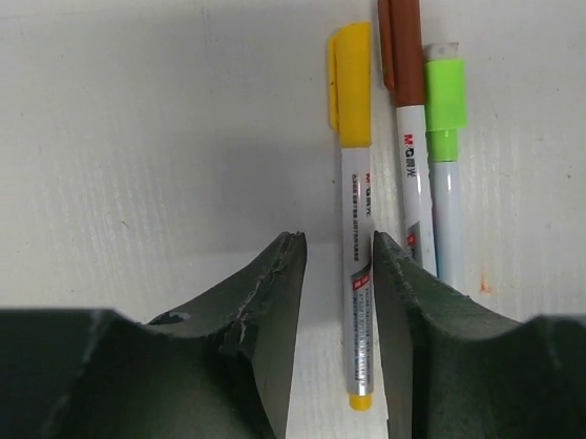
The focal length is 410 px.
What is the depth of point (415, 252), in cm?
14.9
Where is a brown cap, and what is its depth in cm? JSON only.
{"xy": [400, 2], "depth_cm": 13.5}
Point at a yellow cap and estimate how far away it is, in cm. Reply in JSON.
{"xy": [351, 42], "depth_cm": 13.6}
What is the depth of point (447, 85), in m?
0.137
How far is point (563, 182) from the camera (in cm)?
15.8
